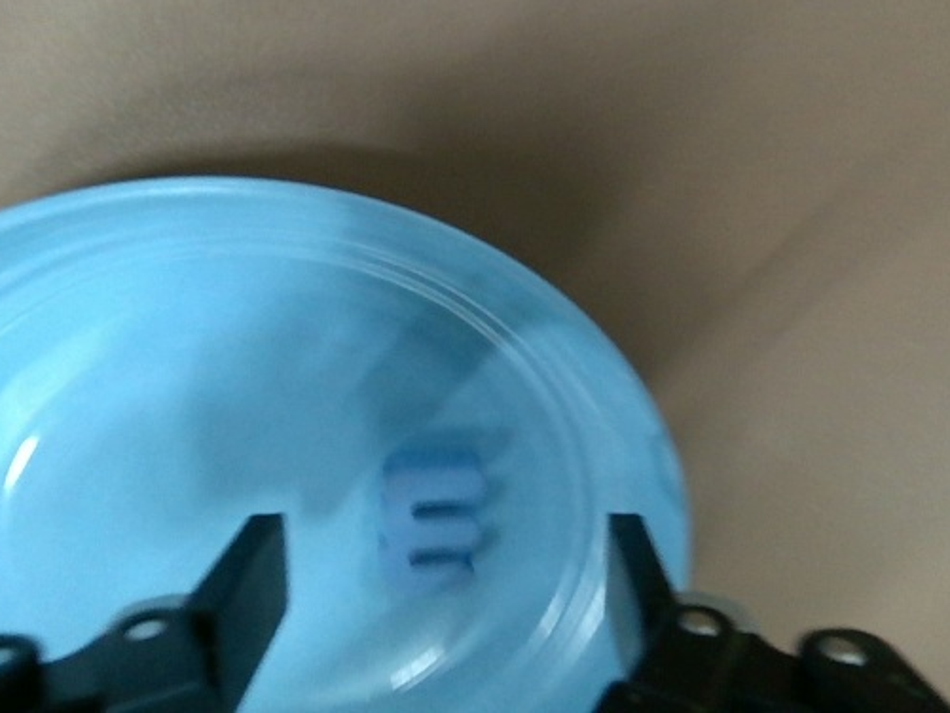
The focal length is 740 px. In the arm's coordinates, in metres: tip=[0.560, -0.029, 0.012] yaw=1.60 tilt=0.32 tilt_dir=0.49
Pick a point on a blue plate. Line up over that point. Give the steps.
Blue plate: pixel (131, 366)
Where the gripper would land: (442, 506)
Gap right in the picture ~ -0.064 m
Gap up in the picture ~ 0.043 m
Picture right, in the arm's axes = (cos(yaw), sin(yaw)) = (cos(1.60), sin(1.60)) = (-0.029, 1.000)
Picture up, in the arm's axes = (-sin(yaw), cos(yaw)) = (-1.000, -0.029)
Move = gap right * picture right + gap up * picture up = -0.064 * (-0.029, 1.000) + 0.043 * (-1.000, -0.029) = (-0.041, -0.065) m
Goal = tip + move = (0.560, -0.029) + (-0.041, -0.065) = (0.519, -0.094) m
Length of the move = sqrt((-0.041)**2 + (-0.065)**2) = 0.077 m
Lined up before moving (within 0.02 m)? 0.077 >= 0.02, so no
